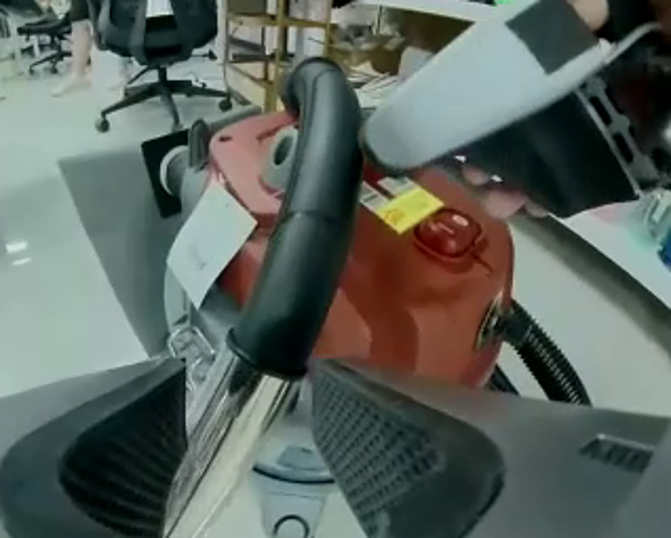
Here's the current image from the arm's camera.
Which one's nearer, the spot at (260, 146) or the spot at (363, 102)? I'd say the spot at (260, 146).
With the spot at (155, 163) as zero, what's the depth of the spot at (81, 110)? Roughly 93.7 cm.
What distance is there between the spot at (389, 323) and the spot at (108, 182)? Around 30.4 cm, point to point.
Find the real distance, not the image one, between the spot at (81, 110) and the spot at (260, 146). approx 178.3 cm
